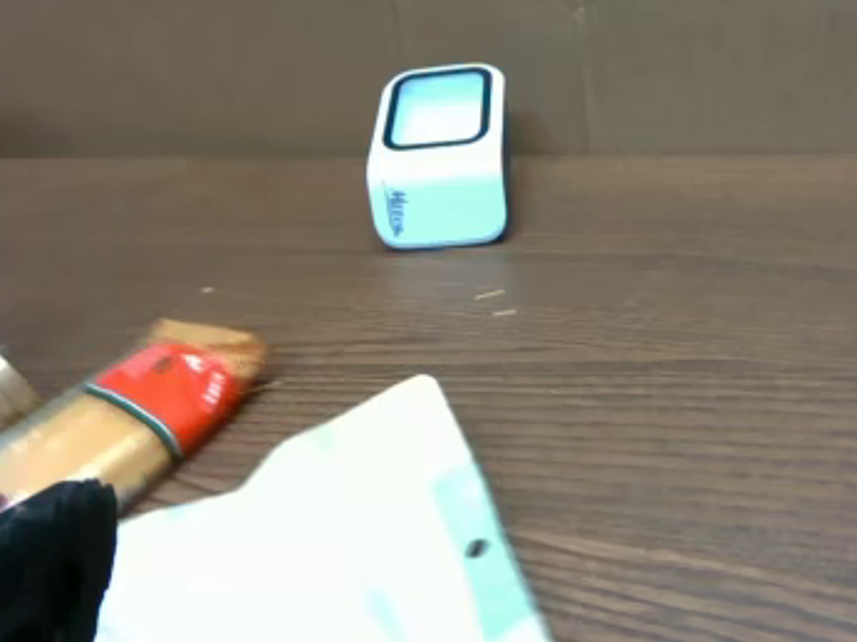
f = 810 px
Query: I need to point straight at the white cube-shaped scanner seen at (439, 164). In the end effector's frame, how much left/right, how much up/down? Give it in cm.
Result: 4 left, 10 down
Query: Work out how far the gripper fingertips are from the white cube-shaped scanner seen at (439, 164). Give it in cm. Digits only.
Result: 43
